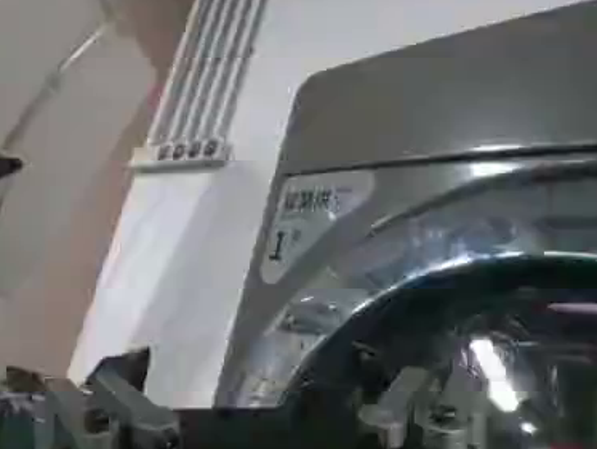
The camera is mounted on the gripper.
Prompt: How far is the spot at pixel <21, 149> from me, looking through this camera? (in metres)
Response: 1.53

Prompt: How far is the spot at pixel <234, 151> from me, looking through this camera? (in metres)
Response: 2.04

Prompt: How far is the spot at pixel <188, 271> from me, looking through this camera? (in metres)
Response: 1.91

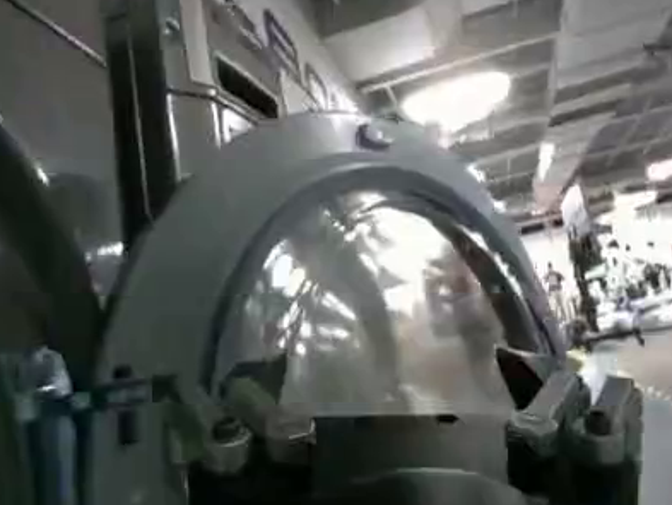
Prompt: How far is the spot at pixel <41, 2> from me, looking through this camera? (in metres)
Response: 0.37

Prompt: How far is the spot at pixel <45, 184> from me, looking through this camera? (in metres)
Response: 0.34

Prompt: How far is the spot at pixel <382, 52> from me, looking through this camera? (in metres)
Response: 6.00

